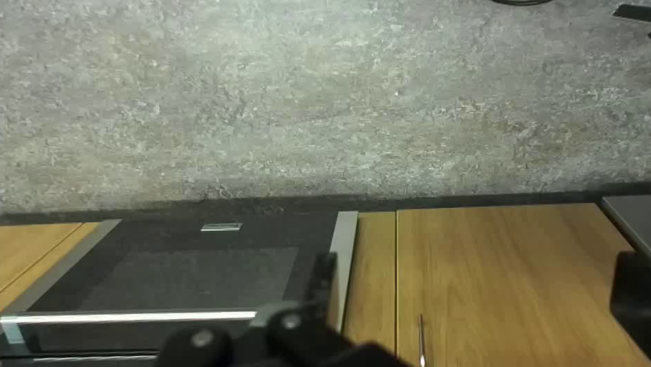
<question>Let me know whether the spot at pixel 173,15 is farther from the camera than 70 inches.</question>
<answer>nope</answer>
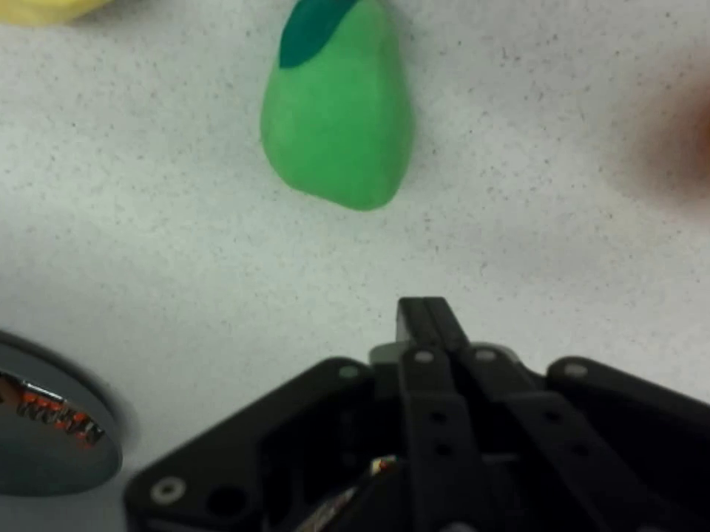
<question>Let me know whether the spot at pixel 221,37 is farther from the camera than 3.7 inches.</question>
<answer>yep</answer>
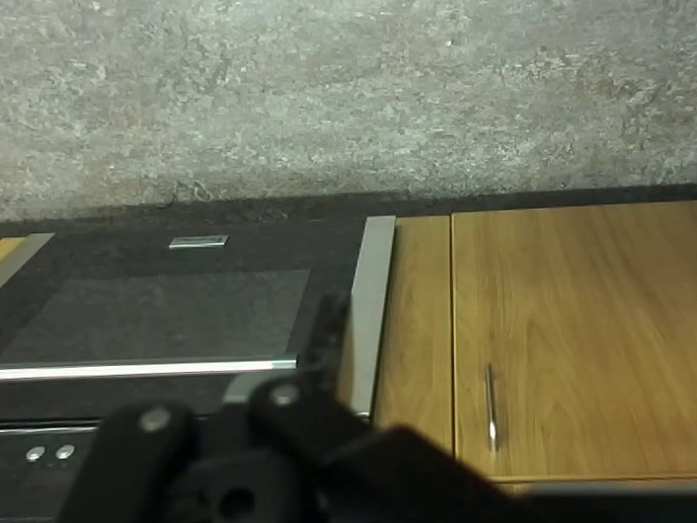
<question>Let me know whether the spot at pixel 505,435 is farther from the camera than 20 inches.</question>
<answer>yep</answer>
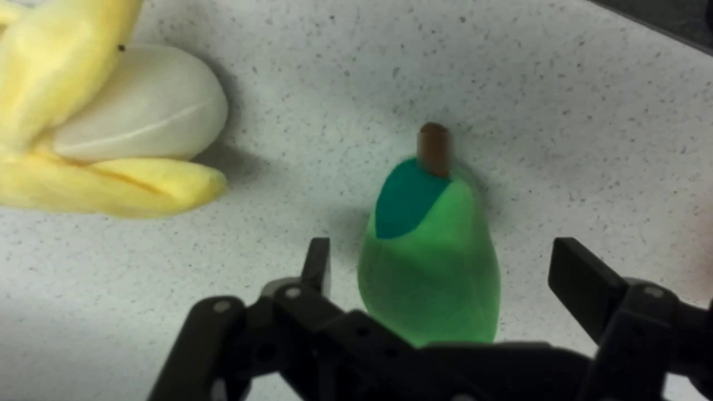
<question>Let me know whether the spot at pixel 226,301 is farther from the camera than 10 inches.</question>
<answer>nope</answer>
